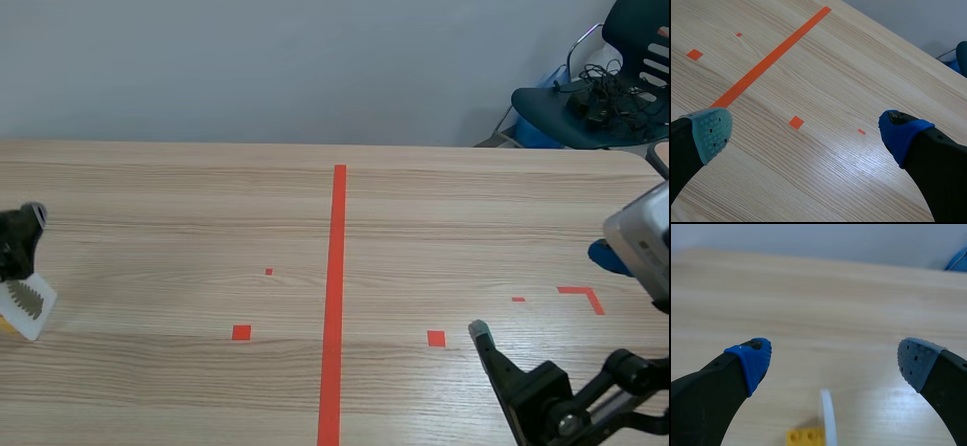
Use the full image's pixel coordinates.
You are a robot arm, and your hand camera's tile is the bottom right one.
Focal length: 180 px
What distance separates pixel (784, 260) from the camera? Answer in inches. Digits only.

16.4

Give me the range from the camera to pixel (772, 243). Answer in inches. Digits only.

20.4

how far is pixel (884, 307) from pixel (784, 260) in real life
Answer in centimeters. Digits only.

25.0

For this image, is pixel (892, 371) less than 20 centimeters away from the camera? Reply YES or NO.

NO

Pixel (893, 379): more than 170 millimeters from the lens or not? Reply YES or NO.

YES

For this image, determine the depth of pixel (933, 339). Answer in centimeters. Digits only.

29.4

